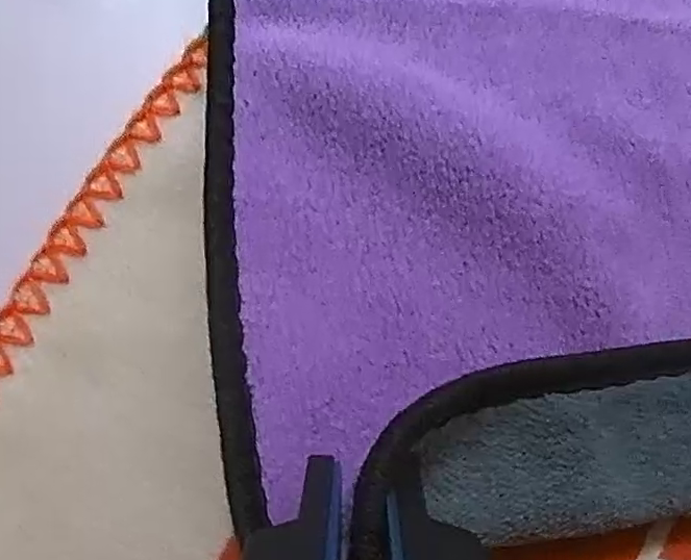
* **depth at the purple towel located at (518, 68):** 7.1 inches
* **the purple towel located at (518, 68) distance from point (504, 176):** 1.5 inches
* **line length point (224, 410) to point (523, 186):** 3.9 inches
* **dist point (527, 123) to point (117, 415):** 5.4 inches
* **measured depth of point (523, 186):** 6.7 inches
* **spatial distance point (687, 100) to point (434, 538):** 6.8 inches
